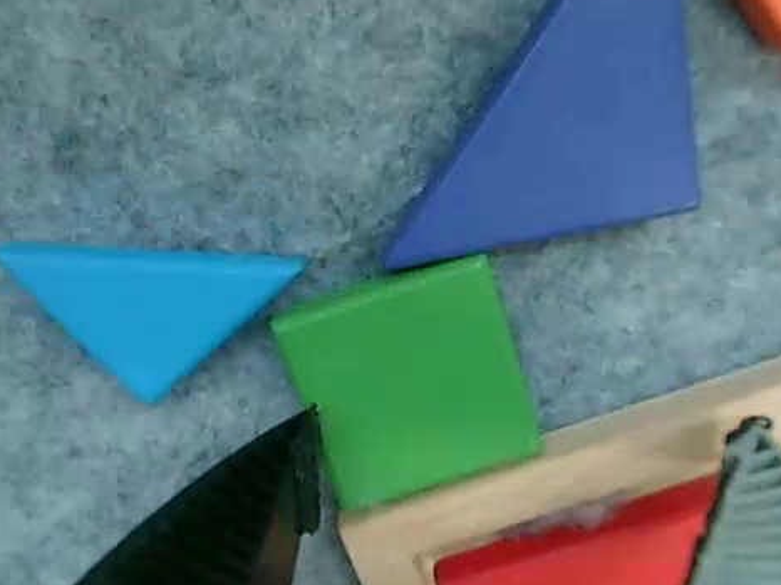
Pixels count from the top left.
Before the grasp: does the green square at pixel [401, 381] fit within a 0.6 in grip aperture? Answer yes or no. no
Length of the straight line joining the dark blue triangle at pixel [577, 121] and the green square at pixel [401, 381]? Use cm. around 4.7 cm
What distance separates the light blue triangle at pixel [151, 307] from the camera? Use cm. around 11.7 cm
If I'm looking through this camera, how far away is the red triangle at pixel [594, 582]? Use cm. around 13.1 cm
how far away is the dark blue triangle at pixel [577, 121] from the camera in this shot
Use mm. around 110 mm
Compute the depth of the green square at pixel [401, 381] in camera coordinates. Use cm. around 12.2 cm
